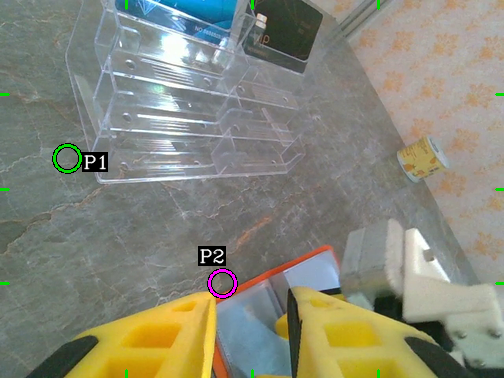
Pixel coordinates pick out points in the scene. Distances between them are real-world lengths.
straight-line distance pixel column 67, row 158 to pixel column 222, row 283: 0.131m
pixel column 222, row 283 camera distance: 0.222m
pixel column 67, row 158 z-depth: 0.189m
